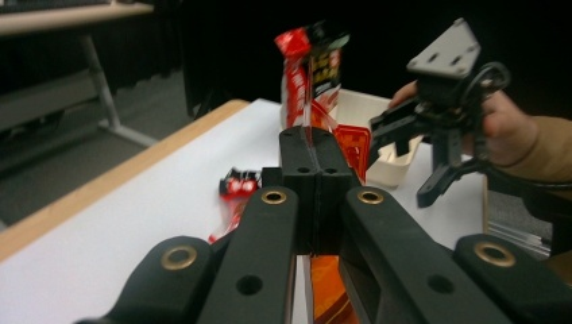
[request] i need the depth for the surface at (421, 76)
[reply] Approx. 0.30 m.
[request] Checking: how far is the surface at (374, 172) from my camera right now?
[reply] Approx. 0.47 m.
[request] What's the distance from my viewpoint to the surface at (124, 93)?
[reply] Approx. 2.32 m.
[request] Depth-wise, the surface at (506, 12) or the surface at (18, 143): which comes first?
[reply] The surface at (506, 12).
